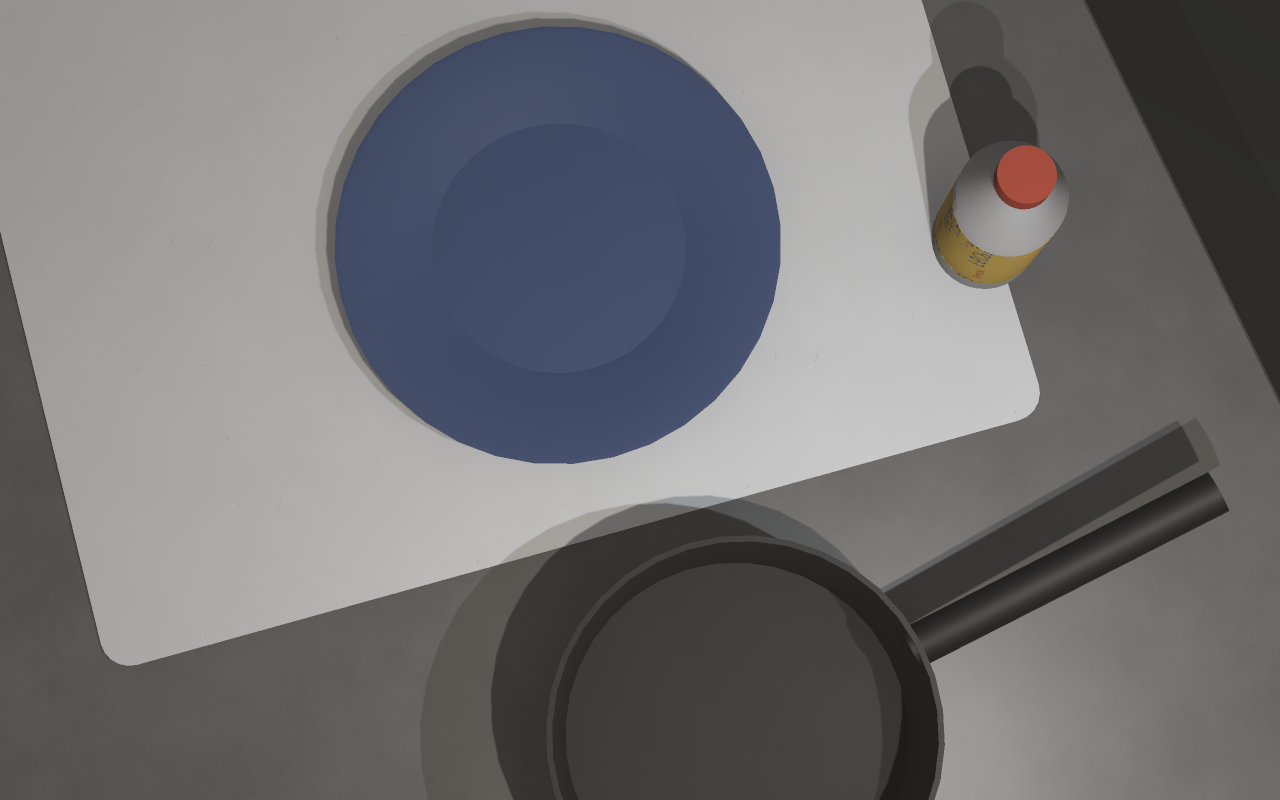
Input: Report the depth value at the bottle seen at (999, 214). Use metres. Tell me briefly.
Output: Somewhere near 1.19 metres.
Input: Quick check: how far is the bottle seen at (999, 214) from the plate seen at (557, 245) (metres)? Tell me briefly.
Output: It's about 0.26 metres.
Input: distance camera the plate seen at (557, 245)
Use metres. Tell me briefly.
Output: Estimated at 1.32 metres.
